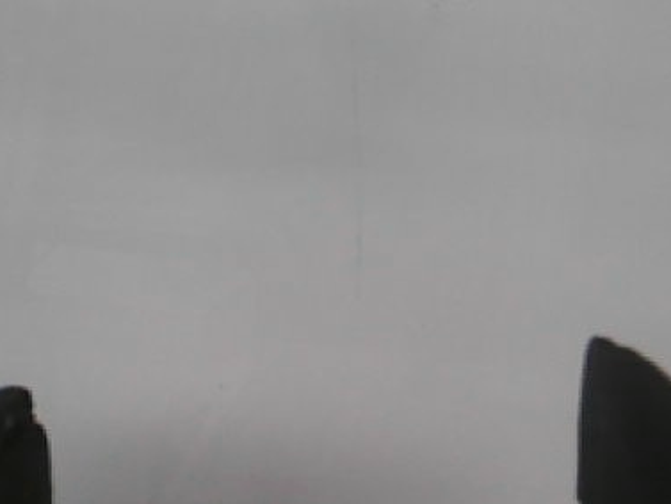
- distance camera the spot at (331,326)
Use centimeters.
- Approx. 34.6 centimeters
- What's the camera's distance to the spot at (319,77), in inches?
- Approx. 11.7 inches
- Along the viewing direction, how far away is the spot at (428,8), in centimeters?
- Approx. 28.6 centimeters
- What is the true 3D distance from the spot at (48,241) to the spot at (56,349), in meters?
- Approx. 0.050 meters
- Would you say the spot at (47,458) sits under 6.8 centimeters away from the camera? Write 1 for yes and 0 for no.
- 0
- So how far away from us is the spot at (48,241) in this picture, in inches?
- Approx. 13.1 inches
